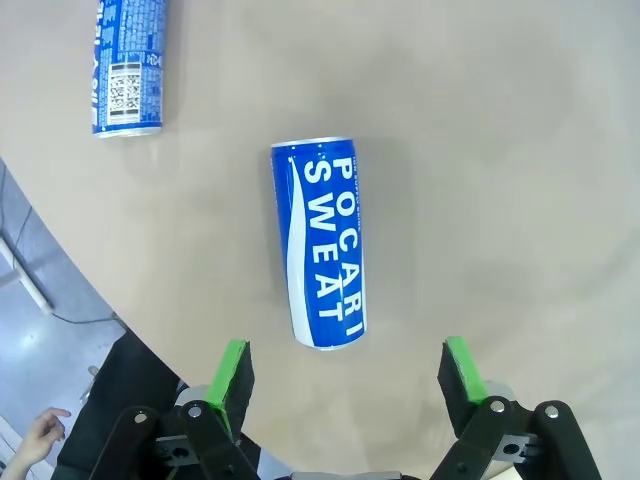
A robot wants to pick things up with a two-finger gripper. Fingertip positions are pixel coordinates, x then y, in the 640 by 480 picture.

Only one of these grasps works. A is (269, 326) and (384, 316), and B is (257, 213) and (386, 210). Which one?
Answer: B

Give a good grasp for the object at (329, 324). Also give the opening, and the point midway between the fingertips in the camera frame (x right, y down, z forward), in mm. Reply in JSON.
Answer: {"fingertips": [[270, 243], [377, 236]], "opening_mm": 71, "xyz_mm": [3, -4, 238]}

